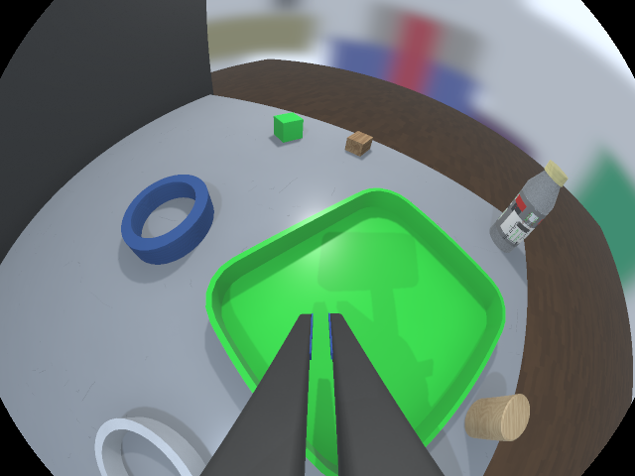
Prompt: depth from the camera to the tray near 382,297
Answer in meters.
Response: approximately 0.168 m

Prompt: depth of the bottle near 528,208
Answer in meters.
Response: approximately 0.165 m

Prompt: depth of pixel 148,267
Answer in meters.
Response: approximately 0.164 m

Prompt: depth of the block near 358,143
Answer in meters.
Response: approximately 0.279 m

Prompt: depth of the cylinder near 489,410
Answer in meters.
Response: approximately 0.089 m

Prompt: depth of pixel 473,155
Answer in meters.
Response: approximately 1.844 m

